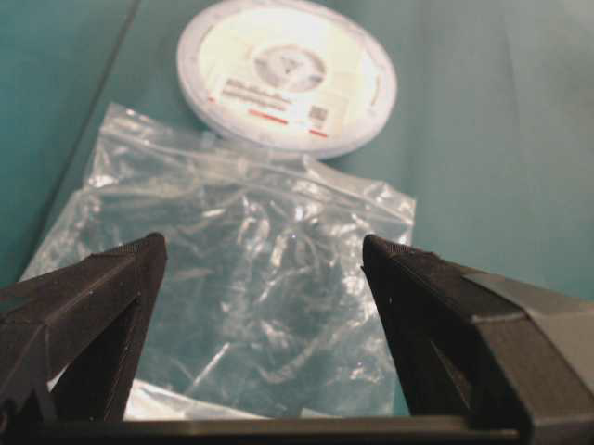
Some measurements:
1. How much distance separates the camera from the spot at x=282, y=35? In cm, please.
46.4 centimetres
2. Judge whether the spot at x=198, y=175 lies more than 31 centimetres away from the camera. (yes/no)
yes
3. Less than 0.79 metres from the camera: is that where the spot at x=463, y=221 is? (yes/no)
yes
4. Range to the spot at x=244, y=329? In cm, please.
33.5 centimetres
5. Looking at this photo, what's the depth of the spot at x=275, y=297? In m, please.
0.350 metres
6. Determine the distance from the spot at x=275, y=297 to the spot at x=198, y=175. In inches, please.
3.8 inches
